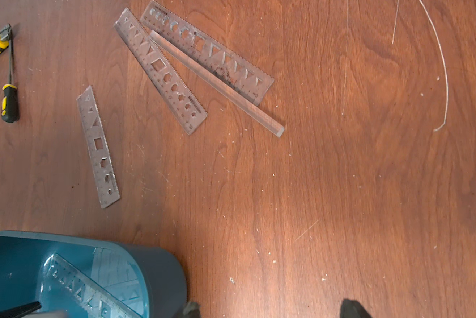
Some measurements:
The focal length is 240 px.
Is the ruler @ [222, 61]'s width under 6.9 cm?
yes
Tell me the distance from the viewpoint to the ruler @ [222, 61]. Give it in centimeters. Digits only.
26.4
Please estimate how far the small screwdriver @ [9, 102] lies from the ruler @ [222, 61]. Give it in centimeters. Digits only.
35.2
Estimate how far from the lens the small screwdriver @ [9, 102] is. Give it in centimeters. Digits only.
36.2
